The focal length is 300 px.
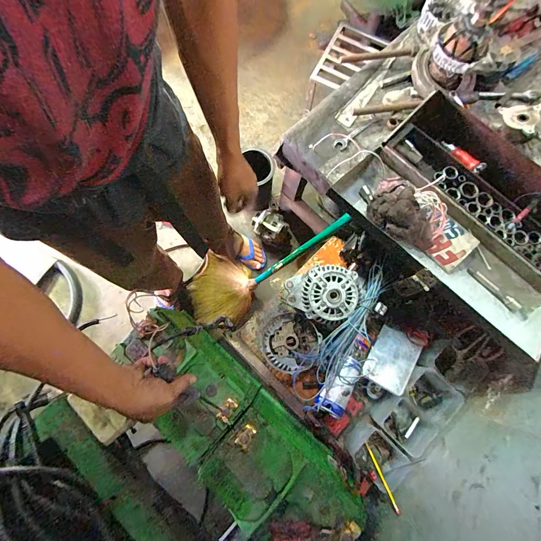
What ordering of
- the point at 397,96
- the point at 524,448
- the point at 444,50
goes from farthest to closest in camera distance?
the point at 397,96 → the point at 444,50 → the point at 524,448

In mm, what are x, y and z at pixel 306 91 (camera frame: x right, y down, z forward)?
(172, -866, 1439)

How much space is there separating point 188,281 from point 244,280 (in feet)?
0.816

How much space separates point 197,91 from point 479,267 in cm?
65.6

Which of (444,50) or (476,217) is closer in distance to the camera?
(476,217)

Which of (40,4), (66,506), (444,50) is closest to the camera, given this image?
(40,4)

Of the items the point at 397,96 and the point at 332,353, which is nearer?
the point at 332,353

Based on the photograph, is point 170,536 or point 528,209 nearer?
point 170,536

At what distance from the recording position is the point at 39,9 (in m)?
0.183

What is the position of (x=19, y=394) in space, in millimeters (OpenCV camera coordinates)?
(-1054, 519, 1250)

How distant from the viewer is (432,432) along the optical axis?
64.4 cm

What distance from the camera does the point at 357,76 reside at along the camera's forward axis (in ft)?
2.897

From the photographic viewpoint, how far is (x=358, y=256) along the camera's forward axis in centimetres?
72.9

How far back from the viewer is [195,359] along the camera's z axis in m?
0.635

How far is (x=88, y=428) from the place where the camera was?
0.458m

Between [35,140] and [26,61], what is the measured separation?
82 mm

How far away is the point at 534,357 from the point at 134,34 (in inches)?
28.83

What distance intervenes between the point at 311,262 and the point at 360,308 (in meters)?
0.204

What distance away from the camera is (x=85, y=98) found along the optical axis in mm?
252

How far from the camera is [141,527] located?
16.90 inches

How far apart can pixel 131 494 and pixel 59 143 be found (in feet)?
1.570

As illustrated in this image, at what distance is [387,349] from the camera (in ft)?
2.366

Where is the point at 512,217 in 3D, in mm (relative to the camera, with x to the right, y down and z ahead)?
(517, -113, 638)
